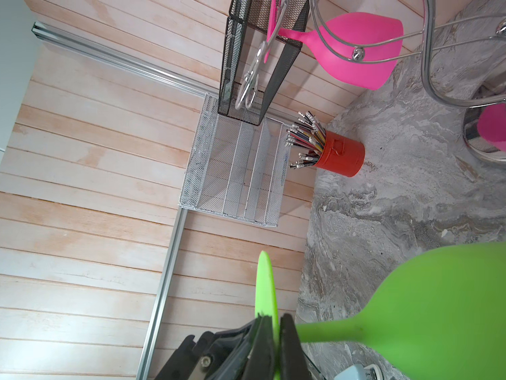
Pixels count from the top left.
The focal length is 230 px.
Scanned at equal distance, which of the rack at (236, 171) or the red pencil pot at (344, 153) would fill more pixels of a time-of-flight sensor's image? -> the rack
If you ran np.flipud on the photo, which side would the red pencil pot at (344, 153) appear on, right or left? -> right
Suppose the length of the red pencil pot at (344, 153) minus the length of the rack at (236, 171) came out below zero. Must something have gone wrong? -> no
